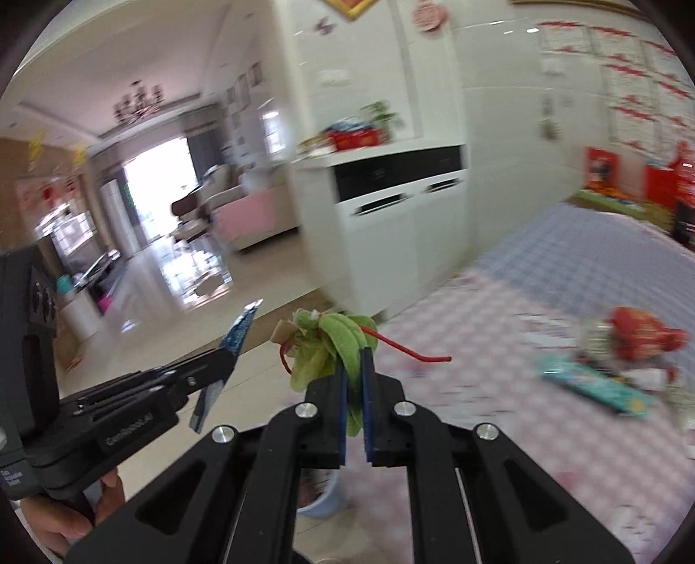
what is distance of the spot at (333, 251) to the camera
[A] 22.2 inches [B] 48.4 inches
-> [B] 48.4 inches
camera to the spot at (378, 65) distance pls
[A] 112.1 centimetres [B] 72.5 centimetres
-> [A] 112.1 centimetres
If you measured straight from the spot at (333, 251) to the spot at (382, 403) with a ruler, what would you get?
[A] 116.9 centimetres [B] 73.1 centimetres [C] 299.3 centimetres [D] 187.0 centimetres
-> [A] 116.9 centimetres
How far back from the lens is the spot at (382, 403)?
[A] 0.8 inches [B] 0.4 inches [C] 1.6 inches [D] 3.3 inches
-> [D] 3.3 inches
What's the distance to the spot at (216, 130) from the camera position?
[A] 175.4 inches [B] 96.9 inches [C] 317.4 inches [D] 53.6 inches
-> [A] 175.4 inches
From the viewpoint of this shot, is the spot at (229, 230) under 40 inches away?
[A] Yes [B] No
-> [B] No
